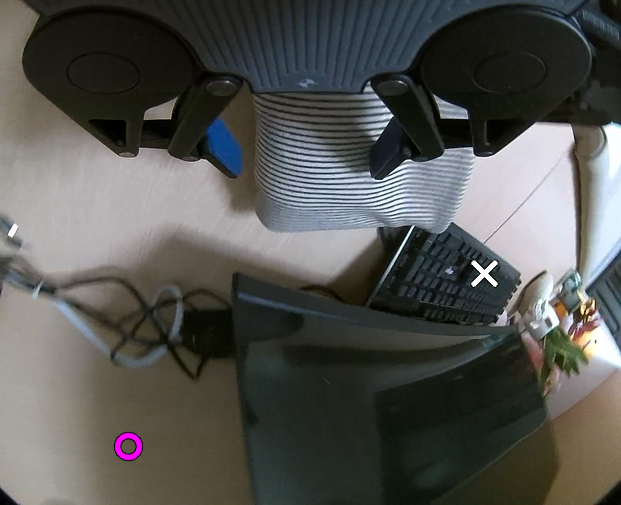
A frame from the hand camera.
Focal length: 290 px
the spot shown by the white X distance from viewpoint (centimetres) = 38.7
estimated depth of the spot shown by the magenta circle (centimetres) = 20.2
